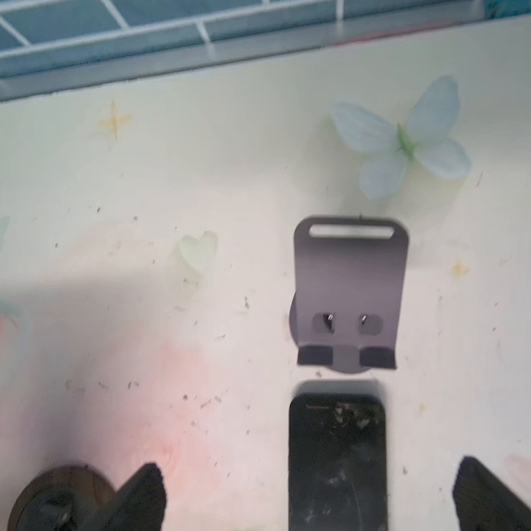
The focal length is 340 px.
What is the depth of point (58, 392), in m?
0.285
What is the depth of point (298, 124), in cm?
29.7
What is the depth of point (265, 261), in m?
0.285
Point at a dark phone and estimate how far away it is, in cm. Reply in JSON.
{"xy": [338, 459], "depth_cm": 25.5}
